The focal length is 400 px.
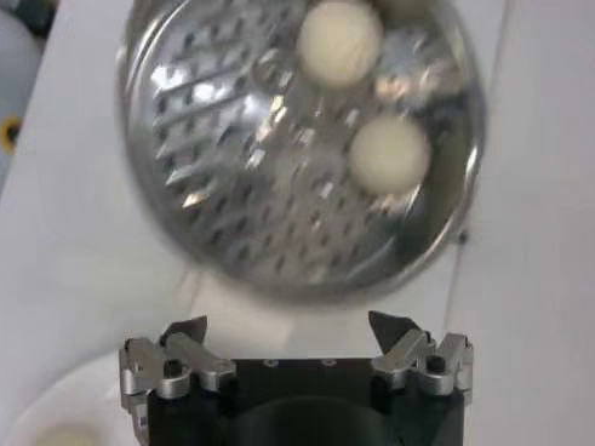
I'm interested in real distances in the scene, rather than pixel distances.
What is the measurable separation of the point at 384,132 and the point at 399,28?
9.5 centimetres

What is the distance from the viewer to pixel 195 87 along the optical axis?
0.335 metres

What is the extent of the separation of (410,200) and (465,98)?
10.2 cm

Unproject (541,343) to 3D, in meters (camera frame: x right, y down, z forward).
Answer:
(0.340, 0.169, 0.575)

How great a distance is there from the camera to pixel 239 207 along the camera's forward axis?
13.53 inches

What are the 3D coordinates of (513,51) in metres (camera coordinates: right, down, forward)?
(0.324, -0.258, 0.624)

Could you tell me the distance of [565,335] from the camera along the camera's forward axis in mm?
591

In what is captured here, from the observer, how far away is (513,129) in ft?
1.936

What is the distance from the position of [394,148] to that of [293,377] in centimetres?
26.2

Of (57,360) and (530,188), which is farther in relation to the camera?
(530,188)

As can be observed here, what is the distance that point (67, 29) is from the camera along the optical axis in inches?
17.22

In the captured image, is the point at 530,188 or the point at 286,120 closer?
the point at 286,120

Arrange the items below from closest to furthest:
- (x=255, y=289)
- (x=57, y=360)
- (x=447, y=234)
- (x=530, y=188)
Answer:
(x=255, y=289)
(x=447, y=234)
(x=57, y=360)
(x=530, y=188)

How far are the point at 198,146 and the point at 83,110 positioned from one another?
0.201 metres

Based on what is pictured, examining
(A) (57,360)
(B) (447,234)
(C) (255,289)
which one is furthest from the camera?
(A) (57,360)

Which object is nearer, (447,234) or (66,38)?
(447,234)

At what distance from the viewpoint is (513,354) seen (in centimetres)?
56.6

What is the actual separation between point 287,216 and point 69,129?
0.908ft

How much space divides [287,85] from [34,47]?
815 mm

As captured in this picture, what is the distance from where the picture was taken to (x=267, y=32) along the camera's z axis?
1.180 ft

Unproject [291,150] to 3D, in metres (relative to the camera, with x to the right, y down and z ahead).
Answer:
(-0.006, -0.065, 0.362)

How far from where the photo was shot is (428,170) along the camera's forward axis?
1.234 feet

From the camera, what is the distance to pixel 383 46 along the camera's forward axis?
0.375 meters
